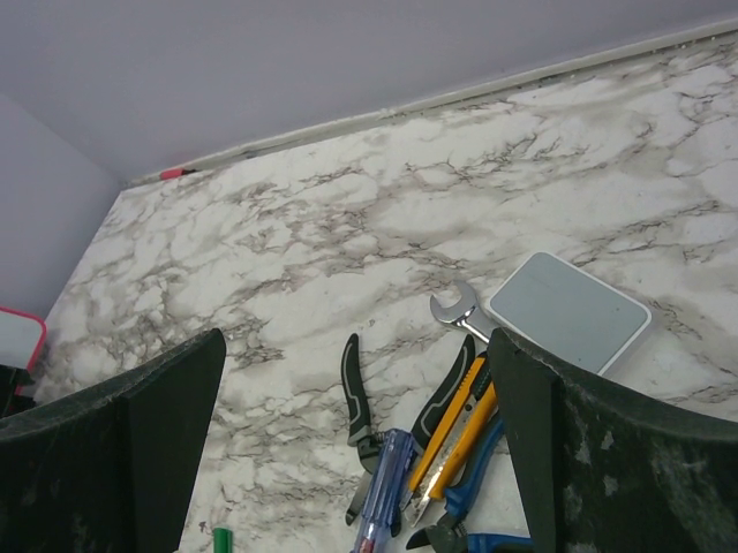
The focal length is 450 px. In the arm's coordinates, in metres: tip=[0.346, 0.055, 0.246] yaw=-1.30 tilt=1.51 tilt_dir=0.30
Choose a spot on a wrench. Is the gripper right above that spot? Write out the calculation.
Wrench: pixel (465, 316)
Spot straight below the gripper: (512, 481)
Offset right in the picture ~ -0.014 m
Offset up in the picture ~ 0.135 m
Picture right, in the arm's axes = (cos(yaw), sin(yaw)) = (cos(-1.30), sin(-1.30)) = (0.267, -0.964)
Picture up, in the arm's axes = (-sin(yaw), cos(yaw)) = (0.964, 0.267)
Move = offset right * picture right + offset up * picture up = -0.014 * (0.267, -0.964) + 0.135 * (0.964, 0.267) = (0.126, 0.050) m
New position = tip + move = (0.346, 0.055) + (0.126, 0.050) = (0.472, 0.105) m
Length of the move = sqrt(0.126**2 + 0.050**2) = 0.136 m
Lined up (within 0.02 m)? 0.136 >= 0.02, so no
